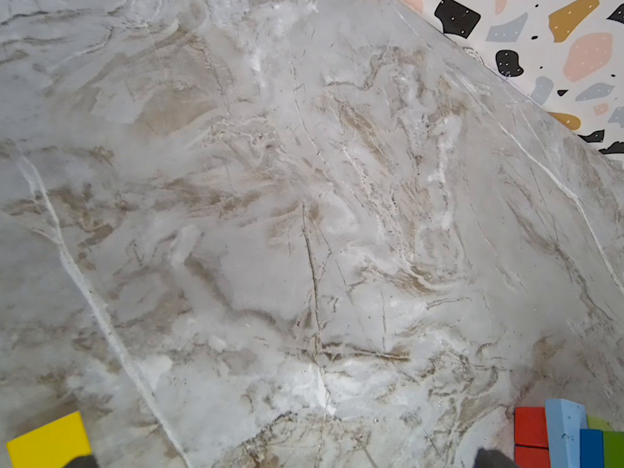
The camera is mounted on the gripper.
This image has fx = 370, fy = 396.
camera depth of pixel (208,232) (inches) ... 9.7
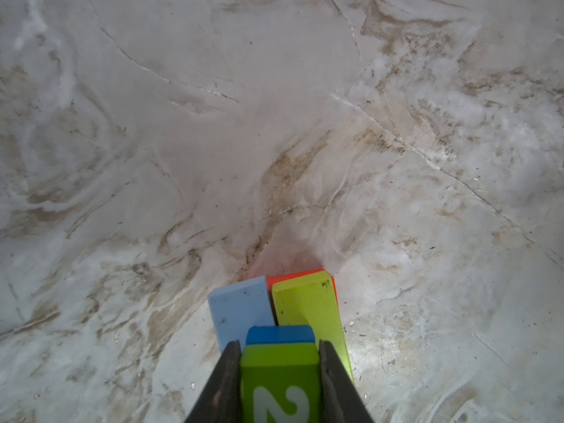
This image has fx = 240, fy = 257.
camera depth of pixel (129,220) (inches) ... 6.3
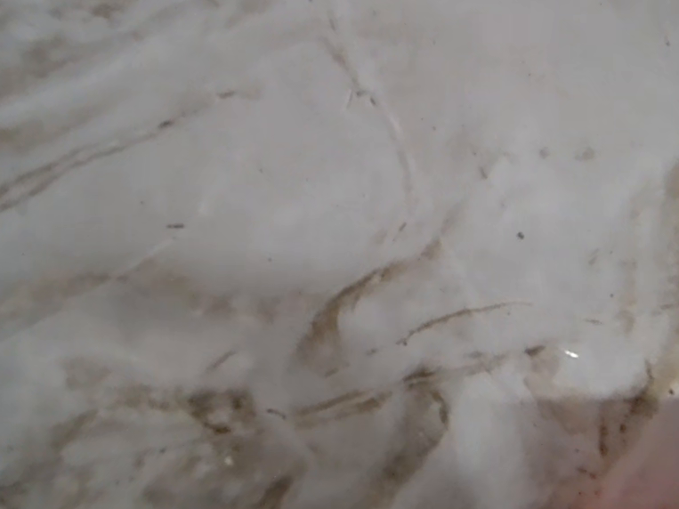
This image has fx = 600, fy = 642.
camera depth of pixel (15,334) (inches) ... 4.0
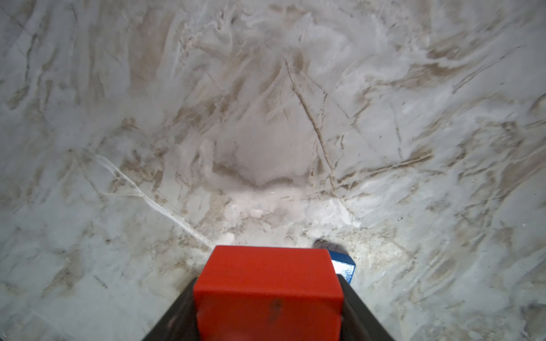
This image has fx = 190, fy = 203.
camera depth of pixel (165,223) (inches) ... 7.0
